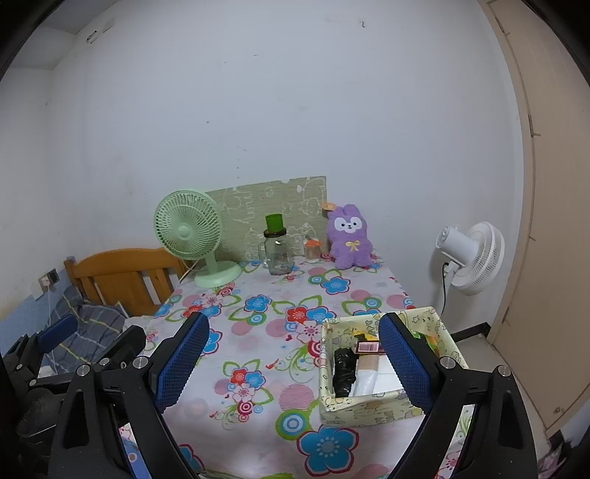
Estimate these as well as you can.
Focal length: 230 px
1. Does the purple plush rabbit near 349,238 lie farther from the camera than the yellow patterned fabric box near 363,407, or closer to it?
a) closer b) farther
b)
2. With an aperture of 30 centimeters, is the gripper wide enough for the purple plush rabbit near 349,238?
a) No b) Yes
b)
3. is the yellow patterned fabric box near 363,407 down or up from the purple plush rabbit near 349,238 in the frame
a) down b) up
a)
